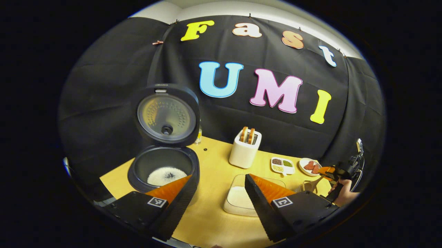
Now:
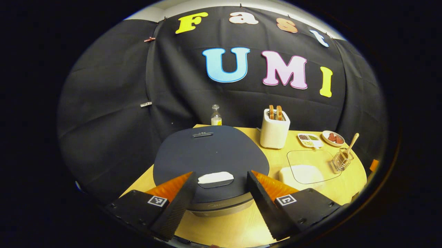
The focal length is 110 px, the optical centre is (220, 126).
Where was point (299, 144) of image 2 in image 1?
[269, 167]
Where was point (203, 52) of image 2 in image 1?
[200, 64]
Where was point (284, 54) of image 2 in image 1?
[279, 73]
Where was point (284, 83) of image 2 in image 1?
[272, 105]
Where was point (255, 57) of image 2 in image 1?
[247, 75]
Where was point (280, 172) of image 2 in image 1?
[230, 190]
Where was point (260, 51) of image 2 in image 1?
[254, 68]
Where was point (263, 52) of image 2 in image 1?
[256, 70]
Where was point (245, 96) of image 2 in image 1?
[230, 112]
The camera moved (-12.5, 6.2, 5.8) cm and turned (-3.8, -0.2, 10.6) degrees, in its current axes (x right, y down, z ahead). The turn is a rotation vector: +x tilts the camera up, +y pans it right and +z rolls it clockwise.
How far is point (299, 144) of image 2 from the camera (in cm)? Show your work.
In image 1: (269, 167)
Lens distortion: too large to triangulate
Estimated depth ≈ 50.6 cm
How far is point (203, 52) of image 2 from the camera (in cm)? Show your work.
In image 1: (200, 64)
Lens distortion: too large to triangulate
Estimated depth ≈ 61.4 cm
